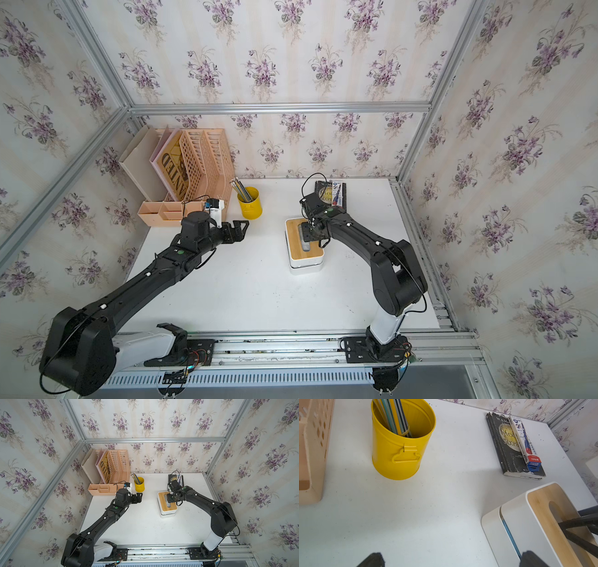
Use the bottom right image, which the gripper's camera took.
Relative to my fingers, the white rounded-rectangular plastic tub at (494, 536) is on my right.
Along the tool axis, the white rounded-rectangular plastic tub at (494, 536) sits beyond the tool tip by 14.5 cm.
